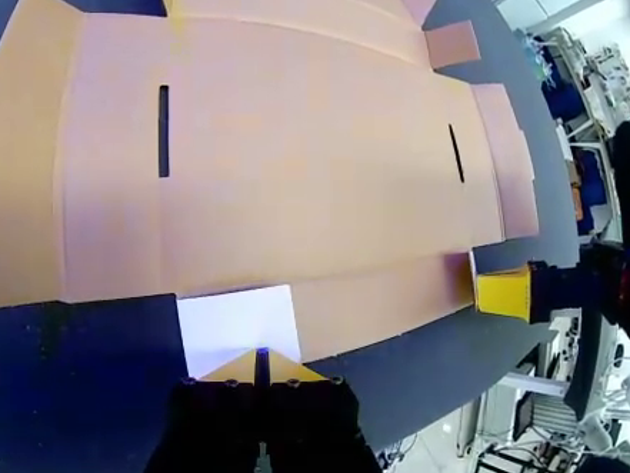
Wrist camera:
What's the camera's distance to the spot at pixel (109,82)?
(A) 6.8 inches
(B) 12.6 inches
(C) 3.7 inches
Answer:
C
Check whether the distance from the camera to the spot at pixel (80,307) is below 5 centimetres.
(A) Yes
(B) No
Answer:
B
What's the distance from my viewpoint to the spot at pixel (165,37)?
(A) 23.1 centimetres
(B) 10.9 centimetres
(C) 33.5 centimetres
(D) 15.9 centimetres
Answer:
B
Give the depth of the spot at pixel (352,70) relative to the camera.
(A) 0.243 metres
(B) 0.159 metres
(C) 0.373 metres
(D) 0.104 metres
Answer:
B
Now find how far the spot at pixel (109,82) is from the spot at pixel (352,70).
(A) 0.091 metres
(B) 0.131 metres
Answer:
B
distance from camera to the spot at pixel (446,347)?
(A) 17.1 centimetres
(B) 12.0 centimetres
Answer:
A
